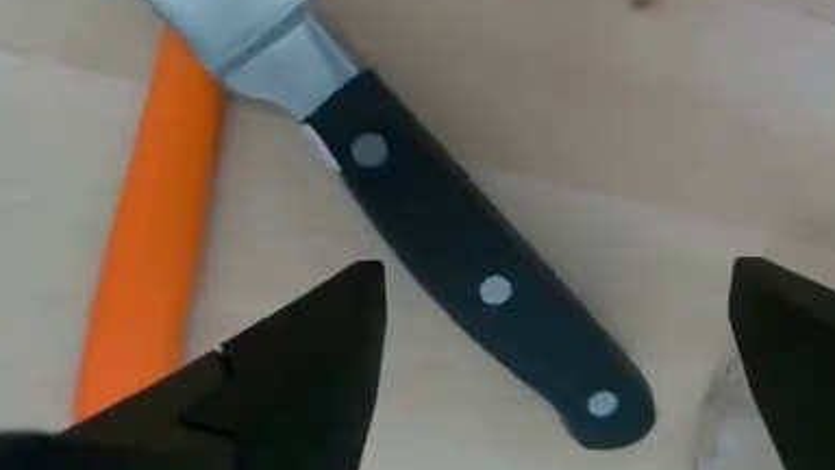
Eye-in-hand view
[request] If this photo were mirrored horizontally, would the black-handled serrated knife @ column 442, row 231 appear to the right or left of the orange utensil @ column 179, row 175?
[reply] left
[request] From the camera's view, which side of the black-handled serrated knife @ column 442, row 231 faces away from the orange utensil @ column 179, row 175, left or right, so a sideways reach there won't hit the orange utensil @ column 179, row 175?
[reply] right
